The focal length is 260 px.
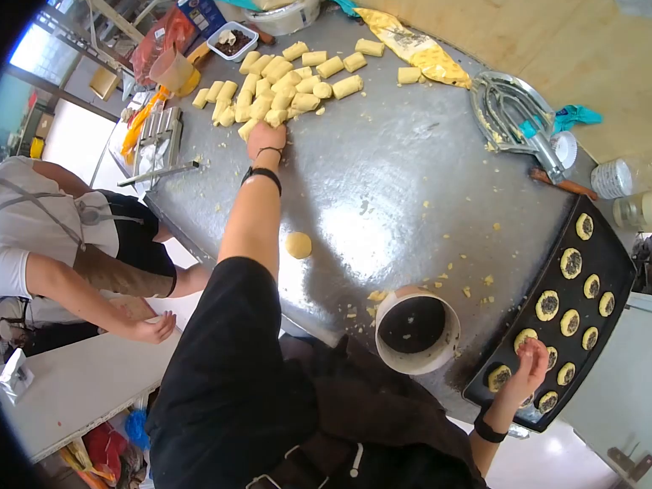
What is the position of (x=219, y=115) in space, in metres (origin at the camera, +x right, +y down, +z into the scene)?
(-0.281, -0.323, 0.569)

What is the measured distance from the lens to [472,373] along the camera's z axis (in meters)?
0.488

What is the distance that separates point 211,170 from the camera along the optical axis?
1.944 ft

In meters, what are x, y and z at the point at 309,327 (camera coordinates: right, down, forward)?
(-0.037, 0.177, 0.538)

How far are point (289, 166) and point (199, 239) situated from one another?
0.919 feet

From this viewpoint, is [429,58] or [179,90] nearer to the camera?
[429,58]

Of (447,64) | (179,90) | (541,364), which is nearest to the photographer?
(541,364)

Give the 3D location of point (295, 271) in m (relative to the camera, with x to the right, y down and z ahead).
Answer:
(-0.065, 0.056, 0.550)

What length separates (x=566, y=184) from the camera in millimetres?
427

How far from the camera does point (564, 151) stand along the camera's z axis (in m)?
0.413

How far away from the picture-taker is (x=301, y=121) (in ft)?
1.812

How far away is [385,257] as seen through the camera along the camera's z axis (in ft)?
1.698

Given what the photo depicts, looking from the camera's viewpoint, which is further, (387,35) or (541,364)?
(387,35)

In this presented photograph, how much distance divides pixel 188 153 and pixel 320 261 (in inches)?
18.42

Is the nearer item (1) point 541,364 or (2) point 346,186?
(1) point 541,364

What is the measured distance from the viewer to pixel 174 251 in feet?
3.182

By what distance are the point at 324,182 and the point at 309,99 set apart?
18.9cm

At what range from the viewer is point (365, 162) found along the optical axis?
0.524m

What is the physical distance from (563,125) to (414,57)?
42.6 cm

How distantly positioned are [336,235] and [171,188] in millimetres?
478

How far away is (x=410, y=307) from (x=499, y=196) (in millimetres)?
318

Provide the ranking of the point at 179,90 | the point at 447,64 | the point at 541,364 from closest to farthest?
1. the point at 541,364
2. the point at 447,64
3. the point at 179,90

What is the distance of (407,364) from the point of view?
0.426 metres
